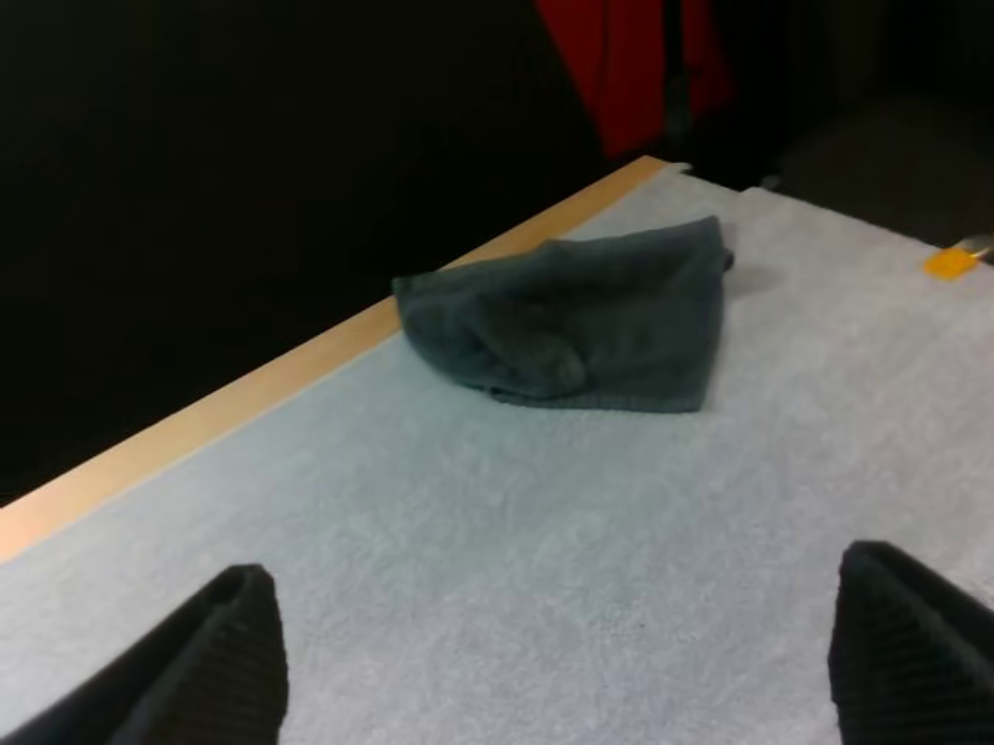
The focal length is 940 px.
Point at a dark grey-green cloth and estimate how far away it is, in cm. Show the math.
Location: (609, 322)
Opposite edges: (420, 355), (723, 311)
Apparent size = √((723 − 420)² + (355 − 311)²) = 306 px
Real size ≈ 22.5 cm
Depth = focal length × real size ÷ apparent size = 940 × 22.5 ÷ 306 = 69.1 cm
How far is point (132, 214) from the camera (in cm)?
95.2
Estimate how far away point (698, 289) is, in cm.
71.2
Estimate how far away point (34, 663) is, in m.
0.539
